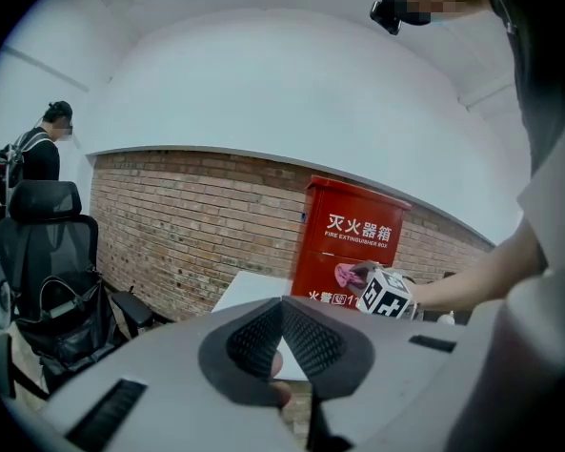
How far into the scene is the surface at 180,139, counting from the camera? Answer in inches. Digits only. 25.9
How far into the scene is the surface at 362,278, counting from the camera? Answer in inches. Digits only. 13.8
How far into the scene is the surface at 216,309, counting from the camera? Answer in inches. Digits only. 18.9
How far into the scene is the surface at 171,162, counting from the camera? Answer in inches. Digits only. 31.6
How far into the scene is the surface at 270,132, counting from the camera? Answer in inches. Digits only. 26.2
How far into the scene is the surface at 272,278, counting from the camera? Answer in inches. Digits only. 33.3
